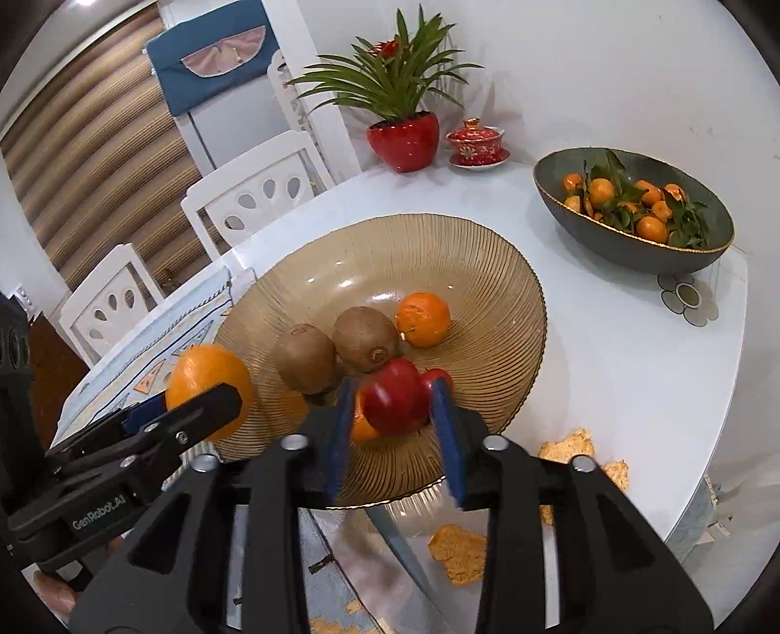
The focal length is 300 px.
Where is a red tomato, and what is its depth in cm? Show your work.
Location: (393, 403)
Edge pixels: (364, 415), (423, 385)
Size in pixels = sqrt((423 - 364)^2 + (415 - 385)^2) = 66 px
Real size ≈ 4.2 cm
Distance from the camera = focal length * real size / size in pixels = 300 * 4.2 / 66 = 19.1 cm
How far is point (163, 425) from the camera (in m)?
0.089
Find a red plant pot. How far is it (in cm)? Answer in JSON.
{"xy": [403, 142], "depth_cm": 52.4}
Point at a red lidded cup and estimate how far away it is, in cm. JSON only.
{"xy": [476, 142], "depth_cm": 44.8}
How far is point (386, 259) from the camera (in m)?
0.310
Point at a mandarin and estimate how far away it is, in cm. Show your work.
Location: (423, 319)
Edge pixels: (395, 320), (452, 320)
Size in pixels = 452 - 395 = 57 px
Real size ≈ 4.6 cm
Distance from the camera = focal length * real size / size in pixels = 300 * 4.6 / 57 = 24.2 cm
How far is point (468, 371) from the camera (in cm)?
22.4
